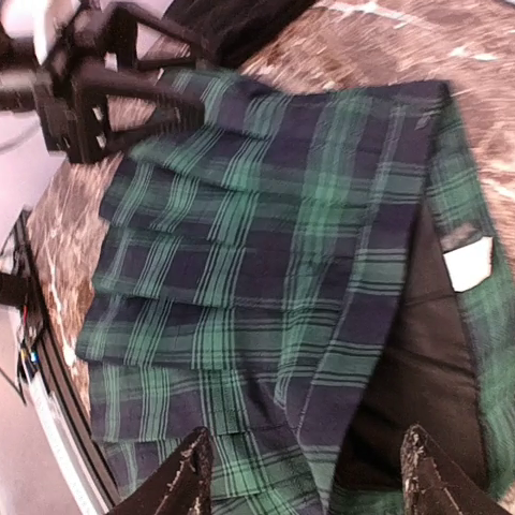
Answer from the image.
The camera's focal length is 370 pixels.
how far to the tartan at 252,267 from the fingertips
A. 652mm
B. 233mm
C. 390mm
B
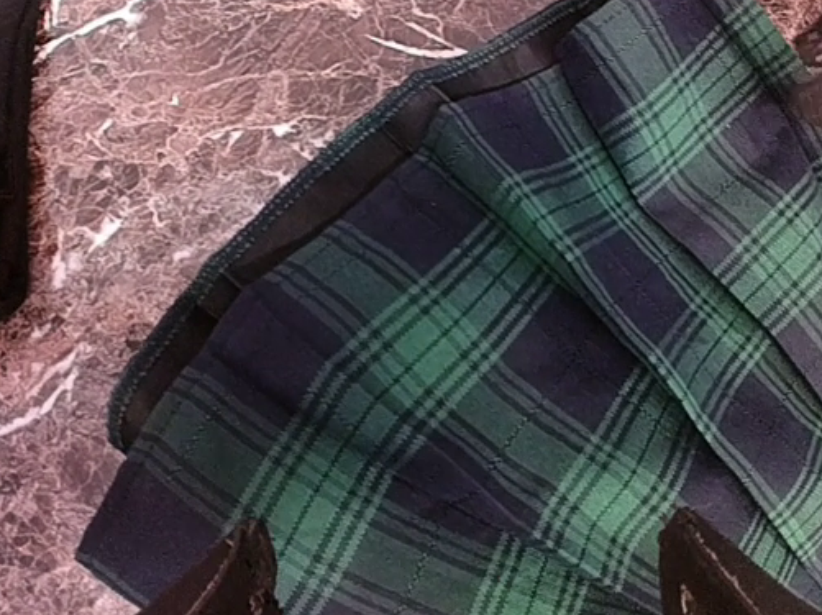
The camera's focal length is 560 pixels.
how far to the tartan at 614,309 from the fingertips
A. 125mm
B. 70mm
A
